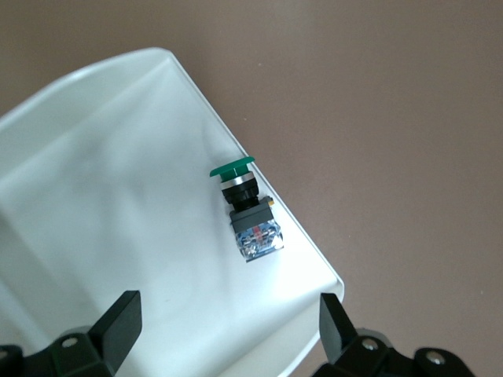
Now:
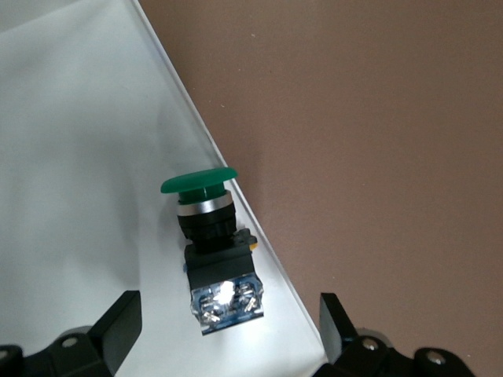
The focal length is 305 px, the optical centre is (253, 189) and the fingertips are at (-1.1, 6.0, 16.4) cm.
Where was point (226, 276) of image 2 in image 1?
[256, 223]
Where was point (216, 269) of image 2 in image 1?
[249, 219]
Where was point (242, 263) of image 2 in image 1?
[265, 214]
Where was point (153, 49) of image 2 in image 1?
[194, 93]
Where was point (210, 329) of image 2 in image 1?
[250, 258]
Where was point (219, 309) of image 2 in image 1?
[255, 245]
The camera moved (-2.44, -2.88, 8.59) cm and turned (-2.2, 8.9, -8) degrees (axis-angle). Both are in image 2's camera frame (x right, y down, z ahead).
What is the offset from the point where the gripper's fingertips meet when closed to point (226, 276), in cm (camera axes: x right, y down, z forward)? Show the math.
Match in image 1: (256, 223)
Lens distortion: small
Without the rotation = (256, 223) rotated by (2.2, -8.9, 8) degrees = (205, 208)
Shift in y = 208 − 276 = -68 px
Pixels from centre = 208 − 189 = 19 px
Depth = (focal length × move down − pixels from centre × move ahead) ÷ shift = (305 × (-2.88) − 19 × 8.59) ÷ (-68) = (-878.4 − 163.21) ÷ (-68) = -1041.61 ÷ (-68) = 15.3 cm
Right of the camera = (x − centre x) × depth ÷ focal length = (226 − 253) × 15.3 ÷ 305 = -1.4 cm
Down from the camera = (y − centre y) × depth ÷ focal length = (276 − 189) × 15.3 ÷ 305 = 4.4 cm
Offset = (right, down, depth) − fingertips = (-1.4, 4.4, 15.3) − (-1.1, 6.0, 16.4) = (-0.3, -1.6, -1.1) cm
Between the fingers? maybe
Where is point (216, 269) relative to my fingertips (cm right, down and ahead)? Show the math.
Match in image 1: (249, 219)
Lens distortion: small
Without the rotation = (249, 219) rotated by (2.2, -8.9, 8) degrees = (198, 203)
Shift in y = 203 − 269 = -66 px
Pixels from centre = 203 − 189 = 14 px
Depth = (focal length × move down − pixels from centre × move ahead) ÷ shift = (305 × (-2.88) − 14 × 8.59) ÷ (-66) = (-878.4 − 120.26) ÷ (-66) = -998.66 ÷ (-66) = 15.1 cm
Right of the camera = (x − centre x) × depth ÷ focal length = (216 − 253) × 15.1 ÷ 305 = -1.8 cm
Down from the camera = (y − centre y) × depth ÷ focal length = (269 − 189) × 15.1 ÷ 305 = 4.0 cm
Offset = (right, down, depth) − fingertips = (-1.8, 4.0, 15.1) − (-1.1, 6.0, 16.4) = (-0.7, -2.0, -1.3) cm
Between the fingers? no
